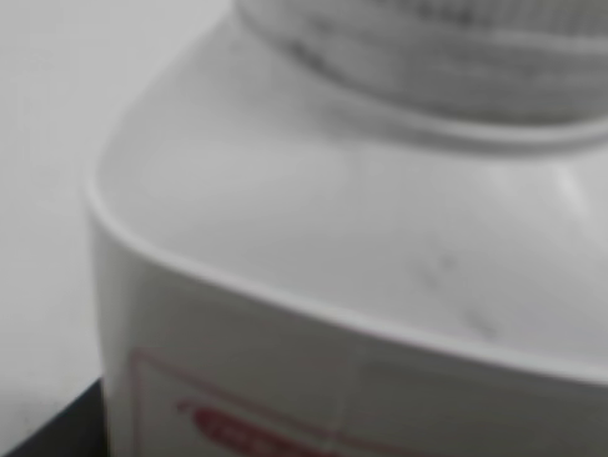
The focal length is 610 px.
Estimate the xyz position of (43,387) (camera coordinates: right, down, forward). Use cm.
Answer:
(-7.7, 4.7, 18.4)

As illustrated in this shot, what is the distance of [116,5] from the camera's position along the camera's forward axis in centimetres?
32.7

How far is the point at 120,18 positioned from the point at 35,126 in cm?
9.5

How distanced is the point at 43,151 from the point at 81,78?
2.07 inches

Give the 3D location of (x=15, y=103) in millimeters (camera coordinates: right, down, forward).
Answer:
(-123, -54, 262)

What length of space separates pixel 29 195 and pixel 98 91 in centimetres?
6.9

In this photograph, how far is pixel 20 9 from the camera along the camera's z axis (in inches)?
12.06

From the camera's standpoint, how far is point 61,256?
215 mm

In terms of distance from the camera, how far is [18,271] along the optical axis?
0.683 feet

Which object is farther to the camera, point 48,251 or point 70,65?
point 70,65

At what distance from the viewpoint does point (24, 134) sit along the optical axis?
251 millimetres

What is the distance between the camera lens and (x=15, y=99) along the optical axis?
264mm

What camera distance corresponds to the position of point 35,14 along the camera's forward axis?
30.6 cm

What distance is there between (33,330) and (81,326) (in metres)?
0.014

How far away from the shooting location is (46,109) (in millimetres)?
263
